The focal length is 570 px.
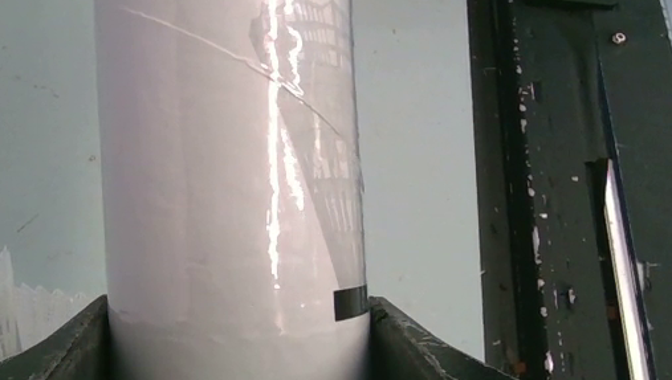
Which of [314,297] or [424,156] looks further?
[424,156]

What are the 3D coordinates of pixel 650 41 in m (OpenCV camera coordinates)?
(0.229, -0.108, 0.469)

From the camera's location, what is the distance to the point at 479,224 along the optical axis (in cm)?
37.5

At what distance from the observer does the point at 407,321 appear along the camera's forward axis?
0.12 meters

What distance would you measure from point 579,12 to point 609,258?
0.667 ft

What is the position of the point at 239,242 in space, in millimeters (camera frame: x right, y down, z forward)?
(-18, 10, 103)

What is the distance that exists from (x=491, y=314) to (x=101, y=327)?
0.914 feet

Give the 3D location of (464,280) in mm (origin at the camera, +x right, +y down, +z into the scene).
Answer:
(76, 55, 353)

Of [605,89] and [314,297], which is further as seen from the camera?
[605,89]

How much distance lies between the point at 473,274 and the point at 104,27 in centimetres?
28.6

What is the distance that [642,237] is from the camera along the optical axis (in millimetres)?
383

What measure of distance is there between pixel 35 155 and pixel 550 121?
13.63 inches

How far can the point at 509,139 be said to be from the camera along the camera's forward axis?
0.41 m

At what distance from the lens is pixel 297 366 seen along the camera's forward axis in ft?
0.34

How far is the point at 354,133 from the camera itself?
126mm

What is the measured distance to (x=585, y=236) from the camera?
0.38 m

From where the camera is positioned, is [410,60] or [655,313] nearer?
[655,313]

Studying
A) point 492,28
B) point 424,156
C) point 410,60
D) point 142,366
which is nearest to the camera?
point 142,366

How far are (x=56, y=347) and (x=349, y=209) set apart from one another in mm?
63

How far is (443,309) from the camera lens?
0.34 meters

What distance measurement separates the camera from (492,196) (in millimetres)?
388

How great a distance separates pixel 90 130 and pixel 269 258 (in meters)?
0.30

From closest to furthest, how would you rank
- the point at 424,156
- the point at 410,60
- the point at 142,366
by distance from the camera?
the point at 142,366
the point at 424,156
the point at 410,60
